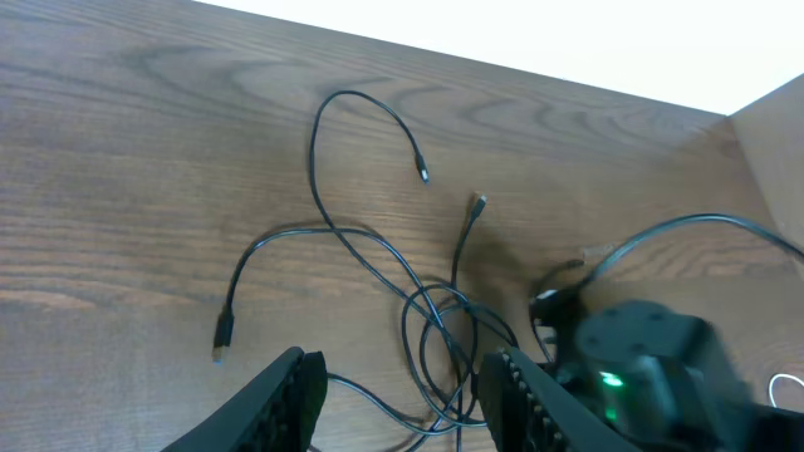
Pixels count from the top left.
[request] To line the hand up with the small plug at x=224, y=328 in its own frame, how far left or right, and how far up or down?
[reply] left by 0.160 m, then down by 0.167 m
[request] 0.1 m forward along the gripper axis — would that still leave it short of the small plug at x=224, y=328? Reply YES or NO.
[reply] YES
